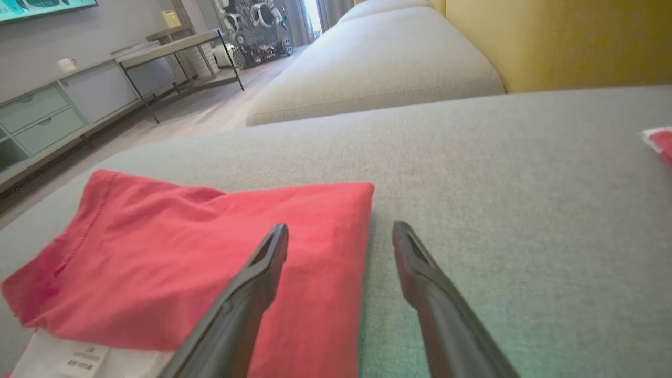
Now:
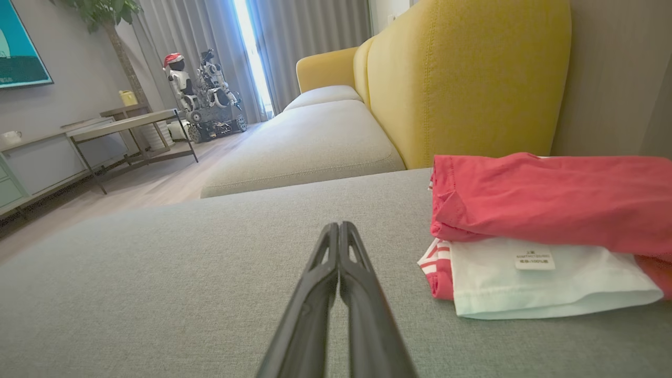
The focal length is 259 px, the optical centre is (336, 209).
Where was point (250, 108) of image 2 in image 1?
[297, 27]
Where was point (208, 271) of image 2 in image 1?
hidden
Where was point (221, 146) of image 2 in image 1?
[266, 72]
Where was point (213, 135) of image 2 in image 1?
[258, 60]
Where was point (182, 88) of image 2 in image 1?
[225, 6]
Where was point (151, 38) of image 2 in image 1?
out of view
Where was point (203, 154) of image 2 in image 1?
[249, 81]
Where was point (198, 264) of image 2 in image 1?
hidden
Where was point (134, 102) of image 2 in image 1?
[178, 23]
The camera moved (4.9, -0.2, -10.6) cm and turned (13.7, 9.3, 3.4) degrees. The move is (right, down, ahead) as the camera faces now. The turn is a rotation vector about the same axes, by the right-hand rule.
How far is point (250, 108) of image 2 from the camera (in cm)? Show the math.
In image 1: (297, 27)
Lens distortion: small
Corrected for the turn = (297, 27) rotated by (-13.7, -9.3, -3.4) degrees = (252, 106)
Parallax in x = 252 − 250 = 2 px, too small to triangulate
Depth by eye ≈ 362.2 cm
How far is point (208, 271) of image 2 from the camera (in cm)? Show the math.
In image 1: hidden, so can't triangulate
Depth by eye ≈ 27.7 cm
